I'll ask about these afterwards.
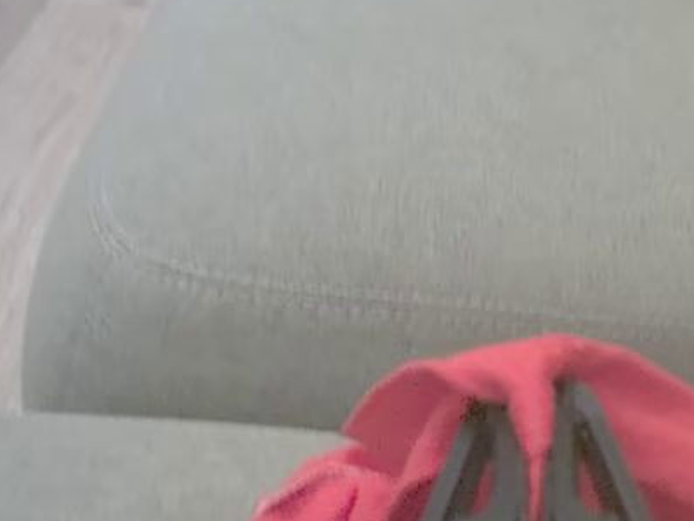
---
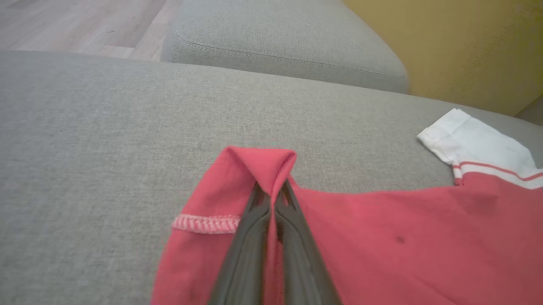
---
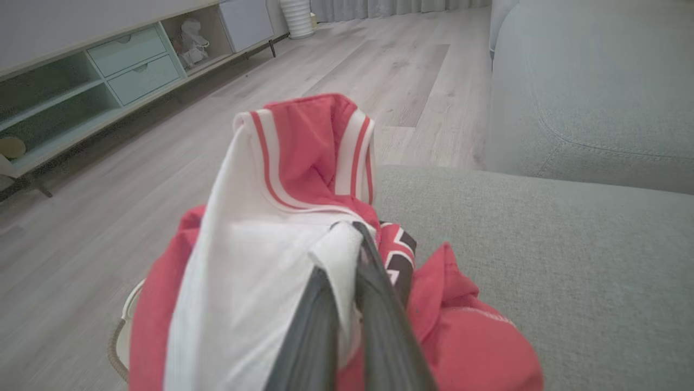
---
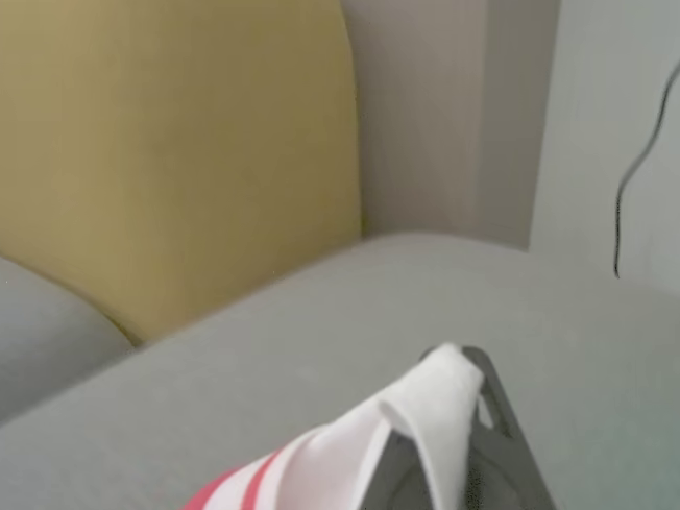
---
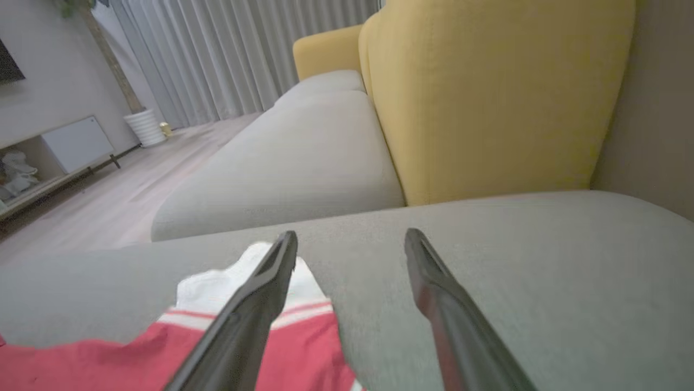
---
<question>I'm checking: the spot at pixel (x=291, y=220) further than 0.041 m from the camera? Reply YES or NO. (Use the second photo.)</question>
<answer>YES</answer>
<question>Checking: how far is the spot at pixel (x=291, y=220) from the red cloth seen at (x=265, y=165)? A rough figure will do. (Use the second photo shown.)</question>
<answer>My estimate is 0.03 m.</answer>
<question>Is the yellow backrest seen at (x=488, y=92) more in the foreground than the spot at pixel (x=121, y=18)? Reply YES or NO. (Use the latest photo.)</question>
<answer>YES</answer>
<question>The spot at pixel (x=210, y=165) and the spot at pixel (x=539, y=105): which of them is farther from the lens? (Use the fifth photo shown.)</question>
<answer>That would be the spot at pixel (x=210, y=165).</answer>
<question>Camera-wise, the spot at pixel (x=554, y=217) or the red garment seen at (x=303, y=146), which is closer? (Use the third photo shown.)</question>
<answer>the red garment seen at (x=303, y=146)</answer>
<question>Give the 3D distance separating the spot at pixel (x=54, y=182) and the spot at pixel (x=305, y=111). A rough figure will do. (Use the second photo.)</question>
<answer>Approximately 0.20 m.</answer>
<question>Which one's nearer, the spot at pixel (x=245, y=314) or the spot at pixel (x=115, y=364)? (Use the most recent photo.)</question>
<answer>The spot at pixel (x=245, y=314) is nearer the lens.</answer>
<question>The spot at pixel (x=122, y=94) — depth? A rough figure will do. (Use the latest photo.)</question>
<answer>It's about 2.89 m away.</answer>
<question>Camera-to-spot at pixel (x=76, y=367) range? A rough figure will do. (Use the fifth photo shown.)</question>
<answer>That's 0.21 m.</answer>
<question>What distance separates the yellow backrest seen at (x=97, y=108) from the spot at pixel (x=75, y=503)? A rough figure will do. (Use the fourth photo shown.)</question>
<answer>I get 0.35 m.</answer>
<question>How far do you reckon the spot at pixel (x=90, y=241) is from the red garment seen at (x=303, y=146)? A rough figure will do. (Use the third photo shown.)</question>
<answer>~1.17 m</answer>
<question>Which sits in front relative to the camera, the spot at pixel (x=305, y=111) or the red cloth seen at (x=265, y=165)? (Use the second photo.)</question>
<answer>Closer: the red cloth seen at (x=265, y=165)</answer>
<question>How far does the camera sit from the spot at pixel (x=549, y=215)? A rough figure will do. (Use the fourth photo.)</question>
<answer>Around 0.82 m.</answer>
